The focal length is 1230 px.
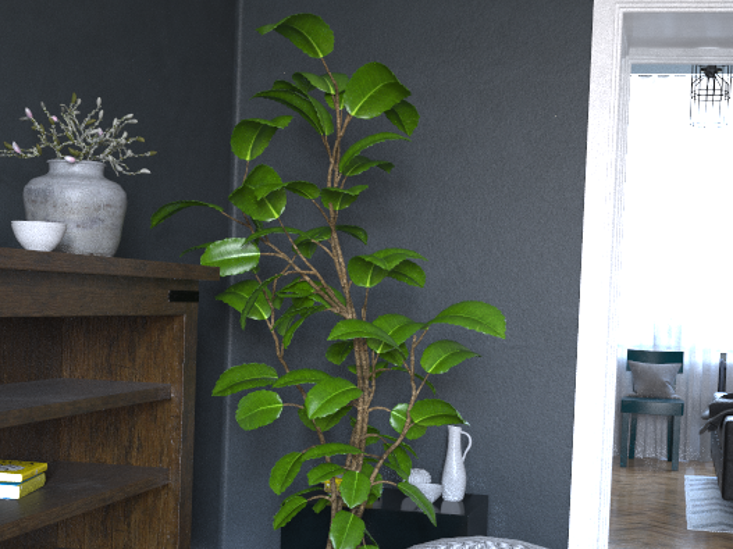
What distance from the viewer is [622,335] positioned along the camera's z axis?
8897mm

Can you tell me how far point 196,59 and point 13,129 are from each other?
4.21 ft

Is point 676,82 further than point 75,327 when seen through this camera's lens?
Yes

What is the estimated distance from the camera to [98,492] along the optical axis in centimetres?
295

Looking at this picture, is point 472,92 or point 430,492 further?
point 472,92

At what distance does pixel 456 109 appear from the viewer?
4.64 metres

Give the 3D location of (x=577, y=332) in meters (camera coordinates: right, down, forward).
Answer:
(0.78, 0.21, 4.51)

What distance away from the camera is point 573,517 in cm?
445

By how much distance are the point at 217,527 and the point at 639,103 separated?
535cm

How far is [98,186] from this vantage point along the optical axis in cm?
300

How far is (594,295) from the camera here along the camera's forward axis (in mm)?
4458

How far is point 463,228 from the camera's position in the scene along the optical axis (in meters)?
4.62

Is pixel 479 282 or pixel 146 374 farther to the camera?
pixel 479 282

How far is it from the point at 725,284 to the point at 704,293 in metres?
0.50

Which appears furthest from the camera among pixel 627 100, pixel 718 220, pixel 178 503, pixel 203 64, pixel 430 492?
pixel 718 220

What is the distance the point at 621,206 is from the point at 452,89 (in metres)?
1.16

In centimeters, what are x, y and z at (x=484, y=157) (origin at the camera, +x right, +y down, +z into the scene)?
(44, -43, 461)

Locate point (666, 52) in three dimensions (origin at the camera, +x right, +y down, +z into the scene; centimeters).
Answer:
(130, -96, 535)

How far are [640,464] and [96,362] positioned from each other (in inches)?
227

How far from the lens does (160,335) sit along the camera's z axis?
11.2ft

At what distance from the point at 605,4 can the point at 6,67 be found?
2203mm

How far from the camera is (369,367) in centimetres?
368

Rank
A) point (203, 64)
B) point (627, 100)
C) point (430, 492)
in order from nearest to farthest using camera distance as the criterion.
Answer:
1. point (430, 492)
2. point (203, 64)
3. point (627, 100)
